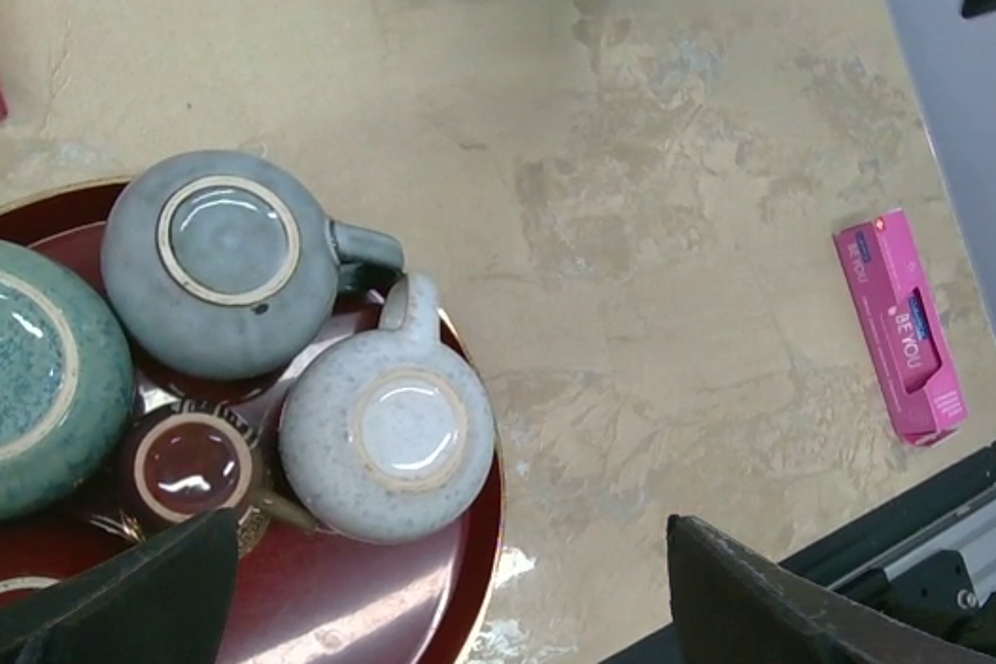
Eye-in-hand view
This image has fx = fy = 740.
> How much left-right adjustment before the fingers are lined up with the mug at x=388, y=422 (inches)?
1.3 inches to the left
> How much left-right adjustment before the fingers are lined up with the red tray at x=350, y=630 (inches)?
2.5 inches to the left
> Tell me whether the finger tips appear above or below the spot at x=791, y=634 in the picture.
above
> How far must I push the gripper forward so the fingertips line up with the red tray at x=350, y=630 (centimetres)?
about 8.5 centimetres
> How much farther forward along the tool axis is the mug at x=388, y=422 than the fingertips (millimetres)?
about 118 millimetres
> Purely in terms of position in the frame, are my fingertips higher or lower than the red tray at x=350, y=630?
higher
